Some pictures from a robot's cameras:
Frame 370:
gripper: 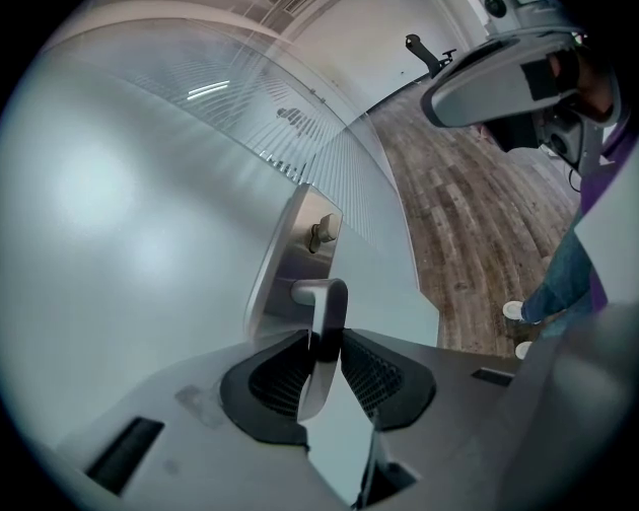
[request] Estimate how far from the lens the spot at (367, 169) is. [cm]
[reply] 87.7 centimeters.
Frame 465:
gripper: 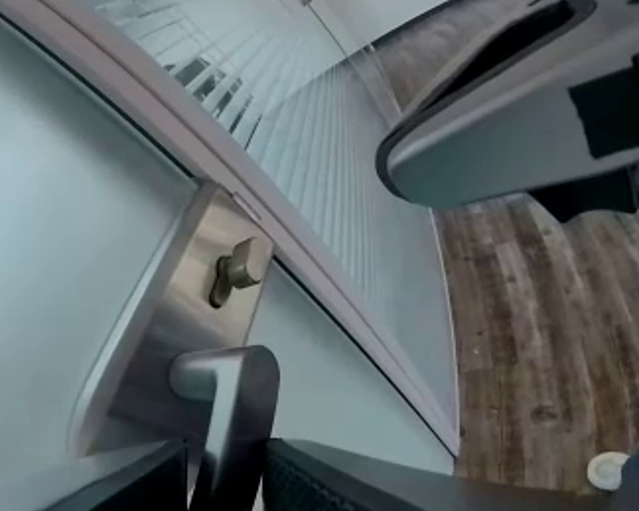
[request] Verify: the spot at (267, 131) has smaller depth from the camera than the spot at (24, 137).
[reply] No.
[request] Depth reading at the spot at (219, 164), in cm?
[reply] 21.2 centimeters.
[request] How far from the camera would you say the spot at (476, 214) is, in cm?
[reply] 130.8 centimeters.
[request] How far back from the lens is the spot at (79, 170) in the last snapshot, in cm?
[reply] 13.9 centimeters.
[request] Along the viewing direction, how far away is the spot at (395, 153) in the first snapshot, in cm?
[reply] 156.6 centimeters.
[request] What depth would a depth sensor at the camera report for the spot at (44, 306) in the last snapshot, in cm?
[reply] 10.1 centimeters.
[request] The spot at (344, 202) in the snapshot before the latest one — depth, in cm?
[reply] 52.8 centimeters.
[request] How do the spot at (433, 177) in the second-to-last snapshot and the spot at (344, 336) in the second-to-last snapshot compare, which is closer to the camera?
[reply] The spot at (344, 336) in the second-to-last snapshot.
